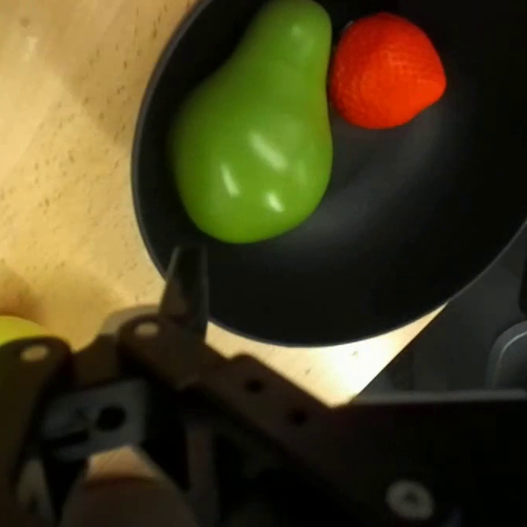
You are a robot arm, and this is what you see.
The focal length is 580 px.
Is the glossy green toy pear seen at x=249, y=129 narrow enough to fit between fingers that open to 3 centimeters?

no

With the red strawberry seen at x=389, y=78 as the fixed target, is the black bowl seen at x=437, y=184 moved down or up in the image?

up

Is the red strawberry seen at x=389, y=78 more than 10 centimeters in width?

no

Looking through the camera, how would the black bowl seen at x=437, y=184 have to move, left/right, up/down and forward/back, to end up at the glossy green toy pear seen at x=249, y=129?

8.8 centimeters left, 1.0 centimeters up, 8.3 centimeters back

